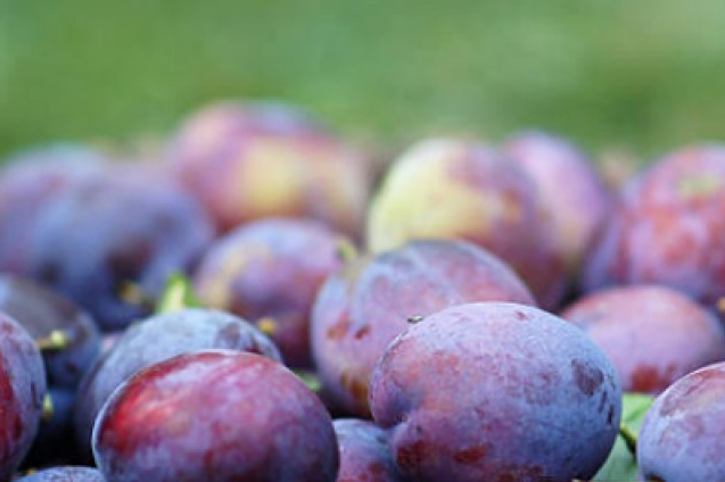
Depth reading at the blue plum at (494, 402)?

30.4 centimetres.

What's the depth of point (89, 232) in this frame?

42.0 centimetres.

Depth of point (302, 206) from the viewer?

46.8 centimetres.

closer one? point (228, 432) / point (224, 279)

Point (228, 432).

